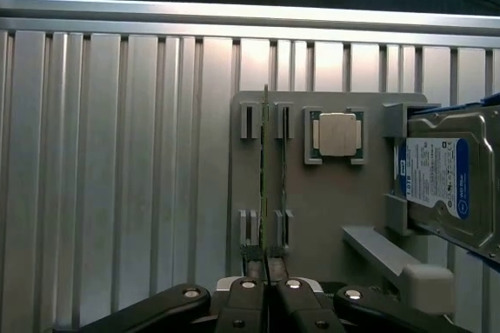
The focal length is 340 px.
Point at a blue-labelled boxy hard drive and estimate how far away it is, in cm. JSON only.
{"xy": [443, 177], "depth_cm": 27.0}
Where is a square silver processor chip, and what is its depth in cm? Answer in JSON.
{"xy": [336, 134], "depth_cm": 34.5}
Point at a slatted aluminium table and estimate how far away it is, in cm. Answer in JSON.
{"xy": [126, 177], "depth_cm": 35.8}
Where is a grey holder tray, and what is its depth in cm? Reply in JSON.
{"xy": [334, 203], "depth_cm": 35.6}
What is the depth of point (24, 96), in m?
0.36
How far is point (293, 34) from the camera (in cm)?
36.9
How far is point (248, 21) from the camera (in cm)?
36.9
